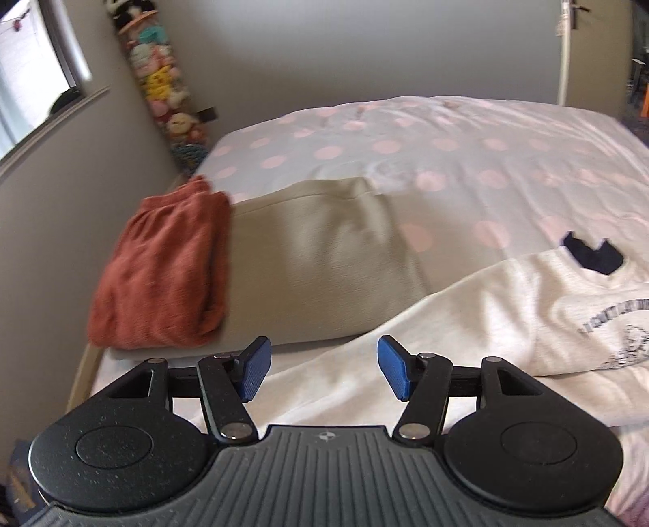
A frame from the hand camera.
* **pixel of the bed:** <466, 162>
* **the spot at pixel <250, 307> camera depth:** 407 millimetres.
